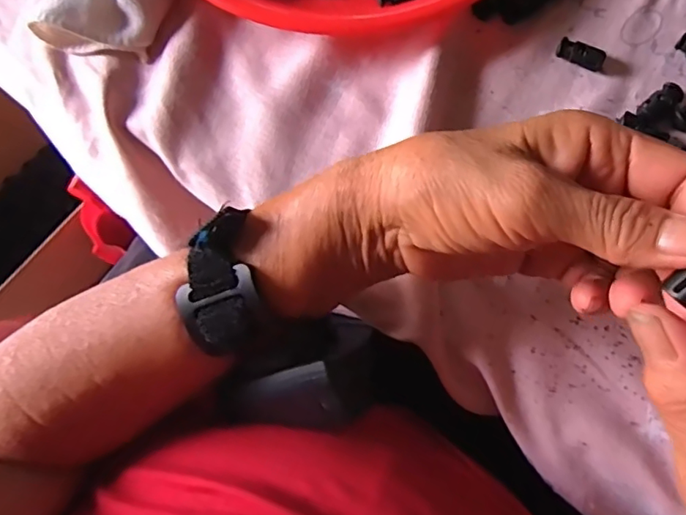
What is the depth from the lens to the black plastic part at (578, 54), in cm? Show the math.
Edge pixels: (558, 46), (605, 64)
Physical size across the view ≈ 3.0 cm
Apparent size = sqrt((605 - 558)^2 + (64 - 46)^2) = 50 px
Focal length ≈ 530 px
Distance = focal length * physical size / apparent size = 530 * 3.0 / 50 = 31.8 cm
